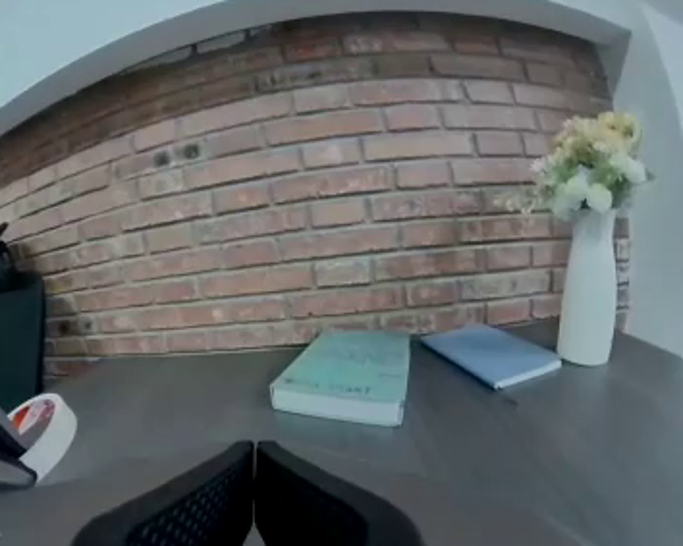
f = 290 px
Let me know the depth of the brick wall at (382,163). 58.8 centimeters
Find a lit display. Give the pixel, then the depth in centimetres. Not in frame
